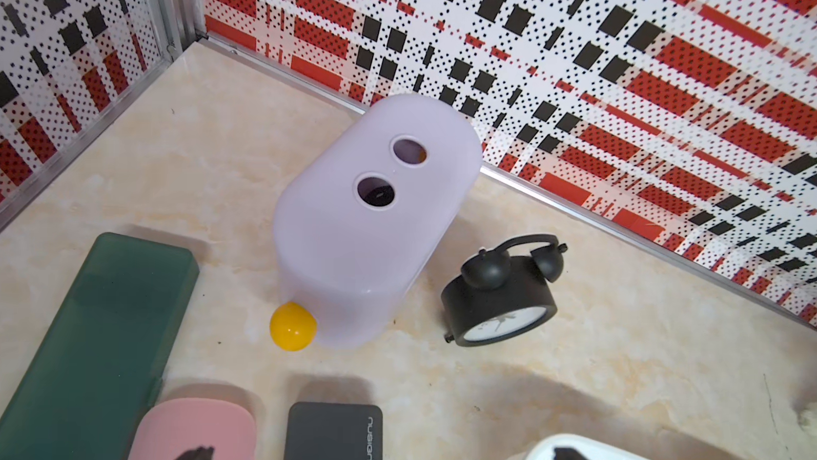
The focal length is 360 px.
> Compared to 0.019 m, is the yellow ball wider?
Yep
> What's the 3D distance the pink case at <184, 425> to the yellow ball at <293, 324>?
Close to 0.101 m.
